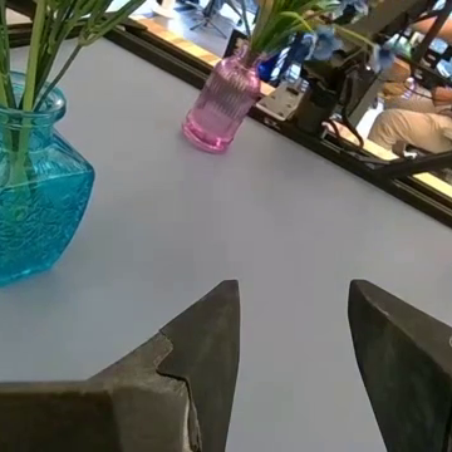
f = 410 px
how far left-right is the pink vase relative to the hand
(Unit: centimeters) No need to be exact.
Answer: 4 to the left
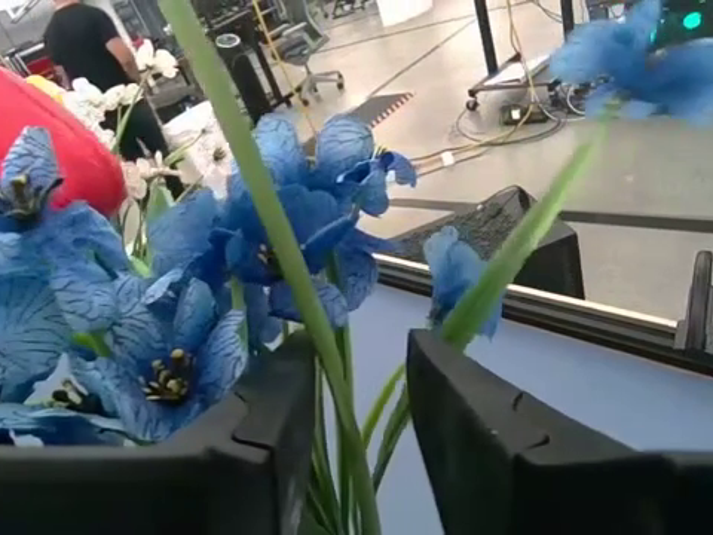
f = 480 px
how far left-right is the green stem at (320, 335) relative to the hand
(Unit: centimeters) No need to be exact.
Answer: 1 to the left
